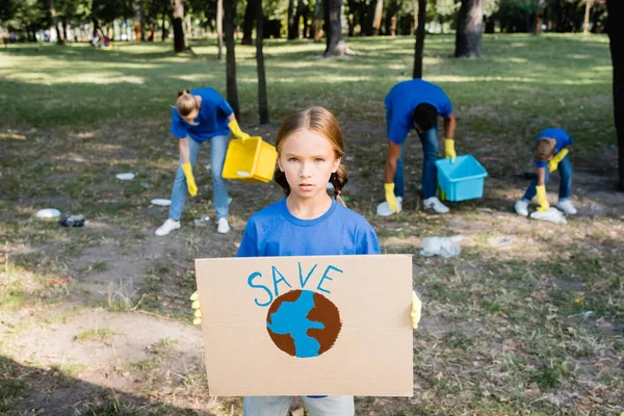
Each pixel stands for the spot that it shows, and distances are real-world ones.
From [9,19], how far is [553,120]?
106 feet

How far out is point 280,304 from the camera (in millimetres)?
1922

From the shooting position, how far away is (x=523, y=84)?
14.4m

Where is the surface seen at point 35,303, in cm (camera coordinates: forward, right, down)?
(410, -187, 65)

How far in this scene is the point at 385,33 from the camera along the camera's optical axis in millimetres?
46000

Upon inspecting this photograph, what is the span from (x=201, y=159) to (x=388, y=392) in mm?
6550

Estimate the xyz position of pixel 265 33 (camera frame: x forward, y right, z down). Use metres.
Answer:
(41.09, -3.14, -11.84)

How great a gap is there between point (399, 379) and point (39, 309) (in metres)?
2.93

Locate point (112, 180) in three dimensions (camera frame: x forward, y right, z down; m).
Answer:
(7.36, -2.42, -0.34)

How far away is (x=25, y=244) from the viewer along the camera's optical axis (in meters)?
5.15

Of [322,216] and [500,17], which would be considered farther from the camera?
[500,17]

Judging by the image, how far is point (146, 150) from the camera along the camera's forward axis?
8.80m

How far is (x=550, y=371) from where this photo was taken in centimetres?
330

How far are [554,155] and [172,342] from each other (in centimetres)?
403

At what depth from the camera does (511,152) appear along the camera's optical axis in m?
8.11

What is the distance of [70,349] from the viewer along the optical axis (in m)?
3.58

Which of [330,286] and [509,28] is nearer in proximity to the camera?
[330,286]

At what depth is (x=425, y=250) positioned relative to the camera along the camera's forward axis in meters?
5.05

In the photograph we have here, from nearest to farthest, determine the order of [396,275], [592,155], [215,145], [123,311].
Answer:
[396,275] → [123,311] → [215,145] → [592,155]

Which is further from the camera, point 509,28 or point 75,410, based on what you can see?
point 509,28

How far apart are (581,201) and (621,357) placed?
3.06 meters

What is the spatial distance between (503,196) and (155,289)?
3.87 m

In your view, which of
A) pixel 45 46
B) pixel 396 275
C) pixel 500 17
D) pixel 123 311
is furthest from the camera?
pixel 500 17
